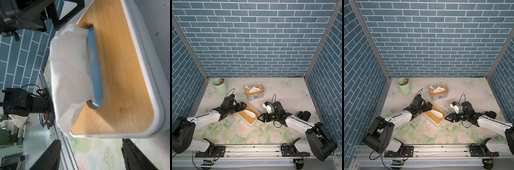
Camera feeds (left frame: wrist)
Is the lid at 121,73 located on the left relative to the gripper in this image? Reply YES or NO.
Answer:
NO
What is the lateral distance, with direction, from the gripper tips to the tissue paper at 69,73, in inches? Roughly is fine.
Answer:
Left: 1 inch
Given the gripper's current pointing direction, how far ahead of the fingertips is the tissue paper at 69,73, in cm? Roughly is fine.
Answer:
Approximately 4 centimetres
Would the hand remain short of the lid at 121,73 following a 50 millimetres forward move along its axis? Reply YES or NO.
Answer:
NO
